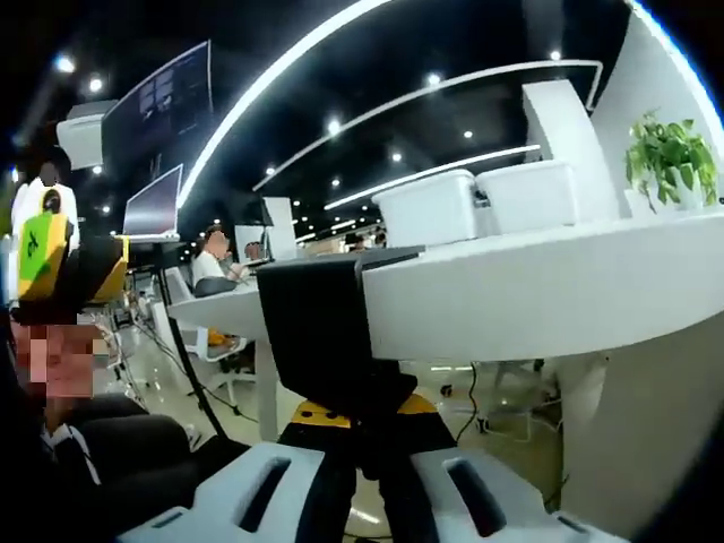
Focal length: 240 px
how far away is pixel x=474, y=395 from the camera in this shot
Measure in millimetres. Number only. 1014
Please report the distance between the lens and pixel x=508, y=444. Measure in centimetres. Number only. 62.3
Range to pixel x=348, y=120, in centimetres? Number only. 298.7
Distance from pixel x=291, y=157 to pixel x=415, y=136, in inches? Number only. 88.3
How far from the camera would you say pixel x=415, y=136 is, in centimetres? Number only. 375.3
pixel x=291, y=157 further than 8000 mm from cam no
